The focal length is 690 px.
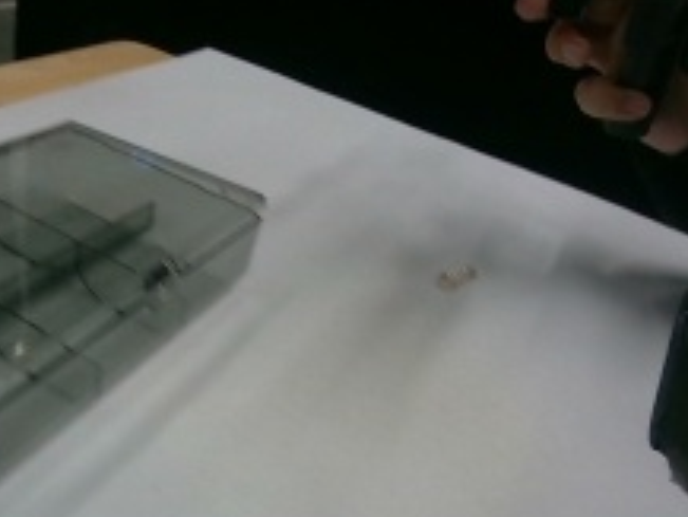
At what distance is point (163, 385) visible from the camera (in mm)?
283

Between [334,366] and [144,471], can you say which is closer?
[144,471]

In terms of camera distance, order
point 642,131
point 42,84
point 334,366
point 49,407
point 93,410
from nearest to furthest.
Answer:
1. point 49,407
2. point 93,410
3. point 334,366
4. point 642,131
5. point 42,84

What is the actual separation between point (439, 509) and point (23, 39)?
145.2cm

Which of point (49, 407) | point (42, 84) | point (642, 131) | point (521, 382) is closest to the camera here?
point (49, 407)

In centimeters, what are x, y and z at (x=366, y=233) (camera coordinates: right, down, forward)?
(1.3, -1.6, 45.5)

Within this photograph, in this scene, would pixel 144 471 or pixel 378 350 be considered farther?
pixel 378 350

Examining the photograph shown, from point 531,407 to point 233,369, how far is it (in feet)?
0.481

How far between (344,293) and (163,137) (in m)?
0.200

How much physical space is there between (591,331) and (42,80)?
46.1 centimetres

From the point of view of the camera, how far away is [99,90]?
21.17 inches

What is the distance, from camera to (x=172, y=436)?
0.261m

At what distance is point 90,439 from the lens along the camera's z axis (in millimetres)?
247

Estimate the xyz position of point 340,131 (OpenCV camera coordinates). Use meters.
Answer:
(-0.005, -0.109, 0.604)

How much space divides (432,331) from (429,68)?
23.35 inches

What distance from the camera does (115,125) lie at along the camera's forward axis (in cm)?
48.8

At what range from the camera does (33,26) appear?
1.367 metres

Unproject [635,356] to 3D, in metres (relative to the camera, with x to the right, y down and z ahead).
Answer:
(0.164, 0.057, 0.416)

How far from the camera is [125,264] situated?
0.331 metres

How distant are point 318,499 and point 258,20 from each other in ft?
2.939

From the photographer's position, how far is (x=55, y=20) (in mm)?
1316

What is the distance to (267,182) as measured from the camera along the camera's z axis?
1.574 feet

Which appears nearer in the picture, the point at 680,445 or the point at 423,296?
the point at 680,445
